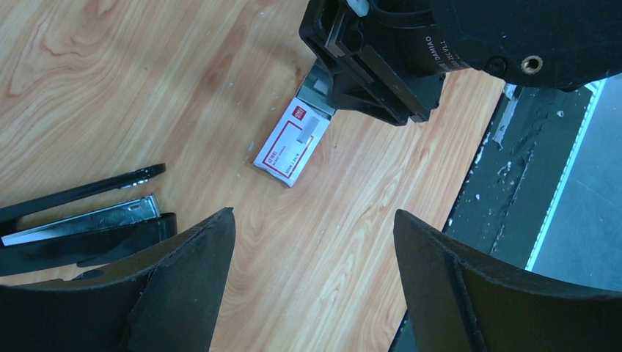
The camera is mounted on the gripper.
Comparing the point at (82,293) and the point at (297,245), the smaller distance from the camera belongs to the point at (82,293).
Comparing the point at (397,199) and the point at (130,325), the smaller distance from the camera belongs to the point at (130,325).
The z-distance from the camera to the point at (306,251) is 28.8cm.
The segment joining the point at (397,199) and the point at (82,293) has a length of 28.8cm.
The distance between the lens and the point at (158,22) is 24.8cm.
The point at (70,88) has a depth from the camera of 23.2cm.
The 3D distance between the point at (306,251) and the point at (158,22) comes to 22.6cm.
